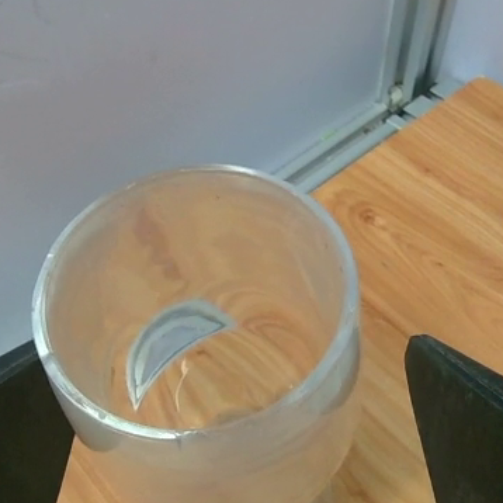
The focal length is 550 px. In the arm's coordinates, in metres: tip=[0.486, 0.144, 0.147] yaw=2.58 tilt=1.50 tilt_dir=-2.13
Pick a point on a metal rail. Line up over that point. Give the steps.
Metal rail: at (423, 18)
Going straight down, the gripper lands at: (259, 477)
Error right in the image ≈ 0.114 m
Error up in the image ≈ 0.300 m
Image right, in the arm's axes = (cos(yaw), sin(yaw)) = (cos(2.58), sin(2.58)) = (-0.846, 0.533)
Image up, in the arm's axes = (-sin(yaw), cos(yaw)) = (-0.533, -0.846)
Move = error right × image right + error up × image up = 0.114 × (-0.846, 0.533) + 0.300 × (-0.533, -0.846) = (-0.256, -0.193) m
Target = tip + move = (0.486, 0.144) + (-0.256, -0.193) = (0.230, -0.049) m
Length of the move = √((-0.256)² + (-0.193)²) = 0.321 m
Lined up already (within 0.02 m)? 0.321 ≥ 0.02, so no
